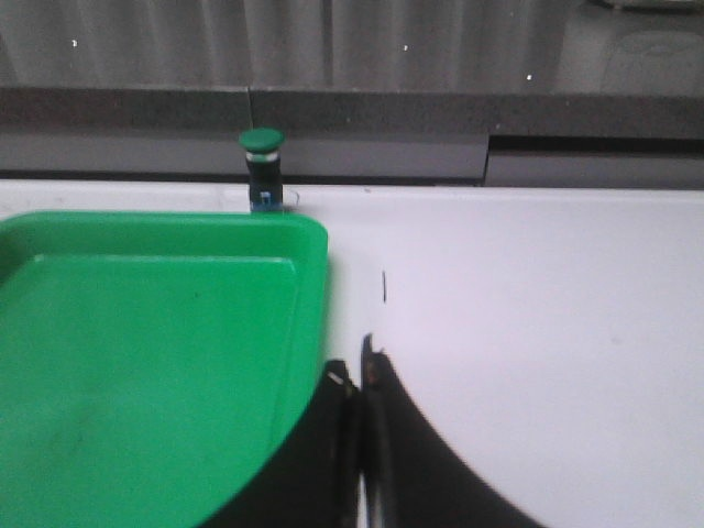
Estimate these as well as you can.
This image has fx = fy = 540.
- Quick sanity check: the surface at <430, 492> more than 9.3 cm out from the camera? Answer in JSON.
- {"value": false}
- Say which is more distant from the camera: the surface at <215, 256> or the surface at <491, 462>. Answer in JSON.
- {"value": "surface at <215, 256>"}
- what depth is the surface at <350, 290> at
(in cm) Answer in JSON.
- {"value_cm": 40.0}
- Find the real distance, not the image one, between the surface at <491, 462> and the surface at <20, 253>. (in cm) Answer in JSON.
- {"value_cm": 36.8}
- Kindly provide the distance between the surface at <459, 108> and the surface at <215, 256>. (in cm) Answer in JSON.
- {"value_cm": 25.4}
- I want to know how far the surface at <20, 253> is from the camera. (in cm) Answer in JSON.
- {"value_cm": 41.8}
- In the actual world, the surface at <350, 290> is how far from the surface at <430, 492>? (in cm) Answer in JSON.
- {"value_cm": 33.2}
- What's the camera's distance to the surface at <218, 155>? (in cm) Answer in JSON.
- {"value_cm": 53.9}
